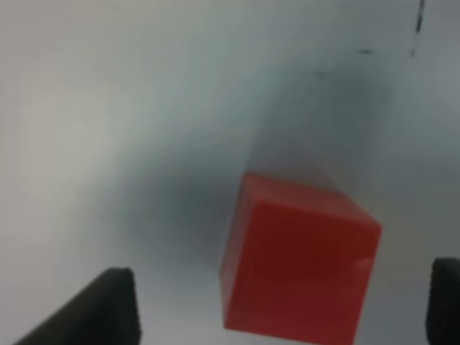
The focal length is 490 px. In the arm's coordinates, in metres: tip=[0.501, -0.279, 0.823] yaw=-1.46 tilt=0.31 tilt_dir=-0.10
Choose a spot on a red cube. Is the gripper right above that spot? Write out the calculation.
Red cube: pixel (300, 273)
Spot straight below the gripper: (262, 261)
Gap right in the picture ≈ 0.012 m
Gap up in the picture ≈ -0.003 m
Picture right, in the arm's axes = (cos(yaw), sin(yaw)) = (cos(-1.46), sin(-1.46)) = (0.111, -0.994)
Picture up, in the arm's axes = (-sin(yaw), cos(yaw)) = (0.994, 0.111)
Move = gap right · picture right + gap up · picture up = 0.012 · (0.111, -0.994) + (-0.003) · (0.994, 0.111) = (-0.002, -0.012) m
Target = tip + move = (0.501, -0.279) + (-0.002, -0.012) = (0.499, -0.291) m
Length of the move = √((-0.002)² + (-0.012)²) = 0.012 m
Lined up (within 0.02 m)? 0.012 < 0.02, so yes
